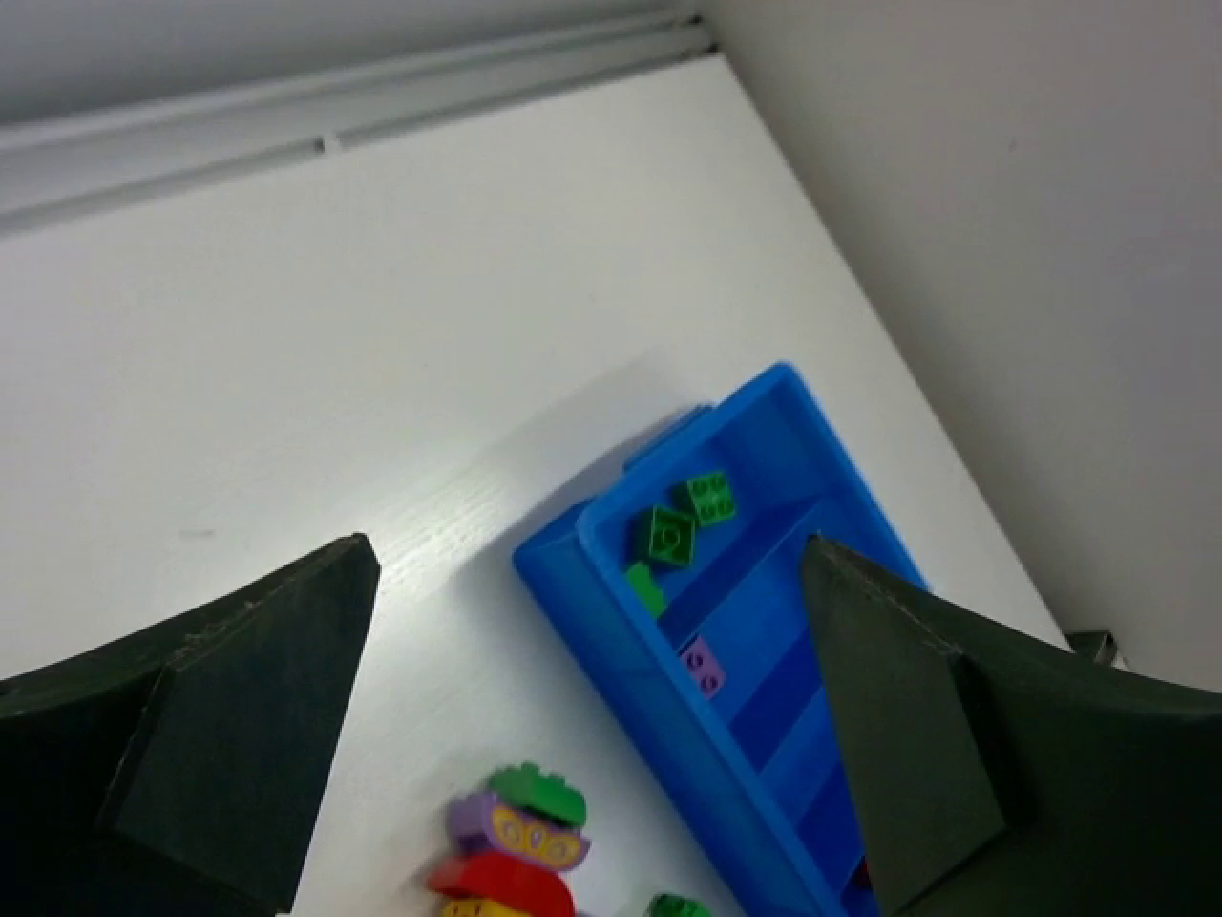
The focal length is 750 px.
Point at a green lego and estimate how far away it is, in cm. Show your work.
Position in the image: (524, 788)
Edge pixels: (493, 773), (586, 808)
Size in pixels = √((586 - 493)² + (808 - 773)²) = 99 px
True size ≈ 4.8 cm
Distance = focal length × true size / size in pixels = 750 × 4.8 / 99 = 36.4 cm
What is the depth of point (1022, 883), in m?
0.073
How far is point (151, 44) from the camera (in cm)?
36.0
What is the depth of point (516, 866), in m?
0.334
